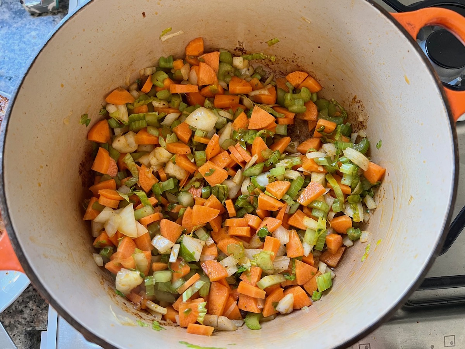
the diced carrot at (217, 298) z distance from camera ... 35 cm
